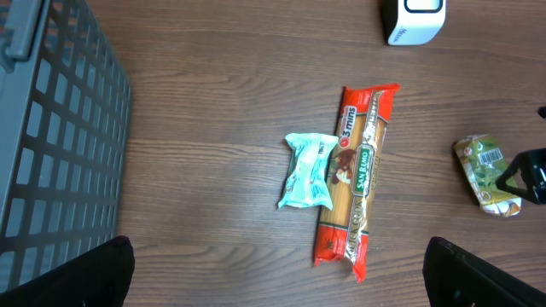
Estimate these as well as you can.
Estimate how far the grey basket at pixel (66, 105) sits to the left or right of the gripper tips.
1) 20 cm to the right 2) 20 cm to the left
2)
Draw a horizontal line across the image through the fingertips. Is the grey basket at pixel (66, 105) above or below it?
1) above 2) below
1)
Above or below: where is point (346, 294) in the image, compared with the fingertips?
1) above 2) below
2)
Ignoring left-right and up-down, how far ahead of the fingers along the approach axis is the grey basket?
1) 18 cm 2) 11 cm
1)
